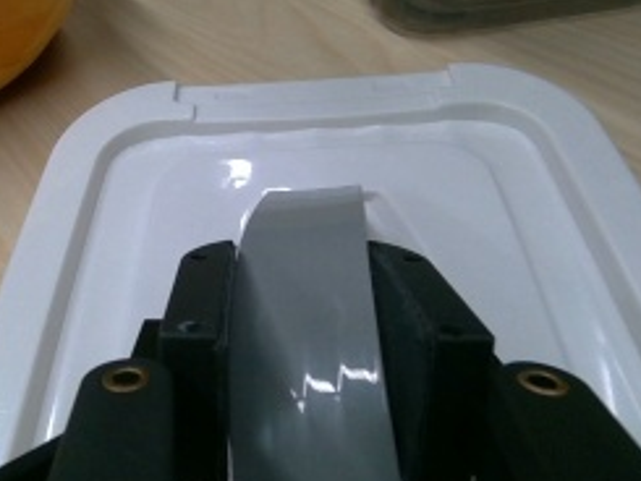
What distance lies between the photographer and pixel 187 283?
0.083 m

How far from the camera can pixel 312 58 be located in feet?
0.729

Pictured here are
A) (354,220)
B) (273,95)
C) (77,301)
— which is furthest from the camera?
(273,95)

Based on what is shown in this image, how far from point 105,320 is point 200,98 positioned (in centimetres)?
8.8

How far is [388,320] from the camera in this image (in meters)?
0.089

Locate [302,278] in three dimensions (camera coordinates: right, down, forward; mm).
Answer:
(-3, 6, 91)

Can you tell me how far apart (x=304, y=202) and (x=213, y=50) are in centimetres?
13.5

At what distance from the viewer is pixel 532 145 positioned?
0.622ft

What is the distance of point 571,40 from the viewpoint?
222mm

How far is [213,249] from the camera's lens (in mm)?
94

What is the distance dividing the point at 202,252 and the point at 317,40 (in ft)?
0.526

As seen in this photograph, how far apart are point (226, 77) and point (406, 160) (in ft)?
0.263

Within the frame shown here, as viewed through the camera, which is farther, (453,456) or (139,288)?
(139,288)

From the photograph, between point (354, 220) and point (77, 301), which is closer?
point (354, 220)

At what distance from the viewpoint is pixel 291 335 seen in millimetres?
84

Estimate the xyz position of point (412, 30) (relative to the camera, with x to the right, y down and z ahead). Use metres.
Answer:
(0.035, -0.083, 0.230)

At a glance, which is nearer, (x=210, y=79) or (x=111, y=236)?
(x=111, y=236)

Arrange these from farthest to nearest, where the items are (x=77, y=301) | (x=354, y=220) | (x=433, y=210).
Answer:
1. (x=433, y=210)
2. (x=77, y=301)
3. (x=354, y=220)

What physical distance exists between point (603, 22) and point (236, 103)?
143 mm

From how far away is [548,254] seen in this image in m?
0.163

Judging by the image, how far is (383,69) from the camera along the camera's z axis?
0.216 meters

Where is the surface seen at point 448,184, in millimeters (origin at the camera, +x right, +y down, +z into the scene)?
(38, -17, 180)
